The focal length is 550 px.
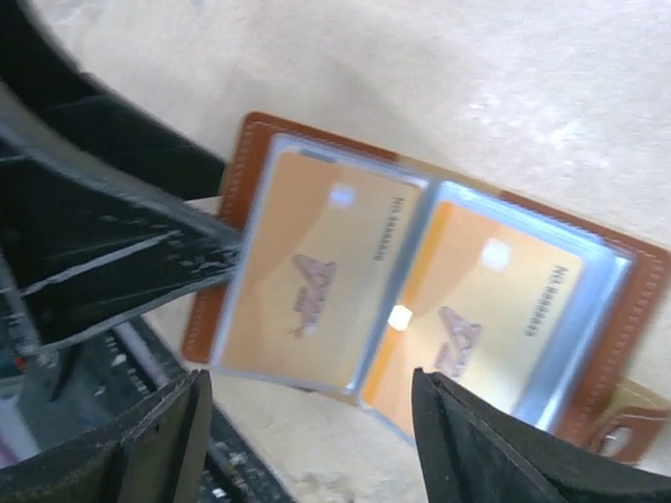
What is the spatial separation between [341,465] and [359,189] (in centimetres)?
12.7

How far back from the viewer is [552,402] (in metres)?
0.18

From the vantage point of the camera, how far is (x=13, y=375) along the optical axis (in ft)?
1.41

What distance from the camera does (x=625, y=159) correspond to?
0.17 m

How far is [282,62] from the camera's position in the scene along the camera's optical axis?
0.860 ft

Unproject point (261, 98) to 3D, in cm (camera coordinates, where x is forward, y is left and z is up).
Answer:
(27.0, 3.6, 7.5)

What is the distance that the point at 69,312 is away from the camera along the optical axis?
177 millimetres

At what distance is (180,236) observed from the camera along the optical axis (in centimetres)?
18.1

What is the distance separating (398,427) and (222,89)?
190mm

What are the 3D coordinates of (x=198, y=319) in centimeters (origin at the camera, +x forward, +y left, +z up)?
(19.6, 4.9, -2.5)

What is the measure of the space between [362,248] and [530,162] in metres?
0.07

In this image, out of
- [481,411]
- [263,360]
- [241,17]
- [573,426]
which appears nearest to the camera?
[481,411]

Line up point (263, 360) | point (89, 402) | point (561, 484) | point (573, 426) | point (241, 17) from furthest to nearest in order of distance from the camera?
point (89, 402), point (241, 17), point (263, 360), point (573, 426), point (561, 484)

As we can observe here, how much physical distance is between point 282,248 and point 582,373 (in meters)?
0.11

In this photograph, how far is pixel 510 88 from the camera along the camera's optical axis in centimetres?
19.7

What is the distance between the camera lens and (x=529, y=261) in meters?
0.18

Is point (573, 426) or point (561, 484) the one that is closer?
point (561, 484)

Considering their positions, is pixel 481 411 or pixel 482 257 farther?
pixel 482 257

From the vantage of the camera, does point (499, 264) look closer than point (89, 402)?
Yes

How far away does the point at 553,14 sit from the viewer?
0.19m

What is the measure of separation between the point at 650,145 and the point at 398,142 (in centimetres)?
8.9

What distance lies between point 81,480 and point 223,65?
0.823 feet

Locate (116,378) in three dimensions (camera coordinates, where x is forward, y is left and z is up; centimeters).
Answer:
(34.6, 14.0, -8.1)
